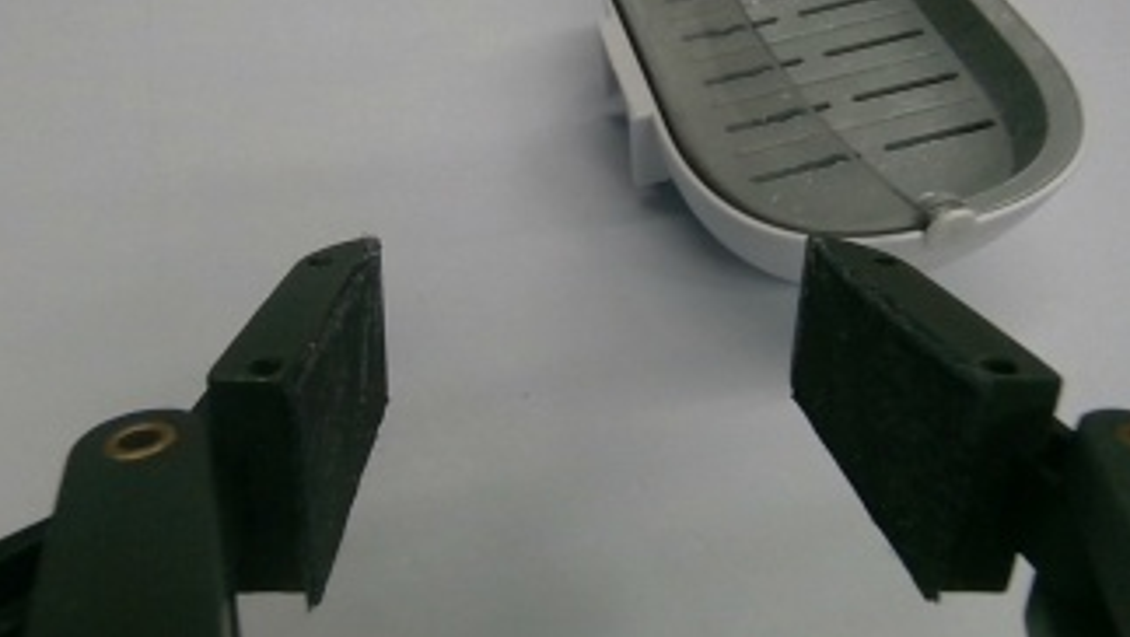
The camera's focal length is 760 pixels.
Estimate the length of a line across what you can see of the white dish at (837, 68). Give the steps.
Actual size ≈ 10.3 cm
Opposite edges: (605, 40), (1081, 123)
Size in the image = √((1081 − 605)² + (123 − 40)²) = 483 px
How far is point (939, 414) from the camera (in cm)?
7.3
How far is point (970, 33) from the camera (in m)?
0.18
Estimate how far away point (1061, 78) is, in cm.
15.9
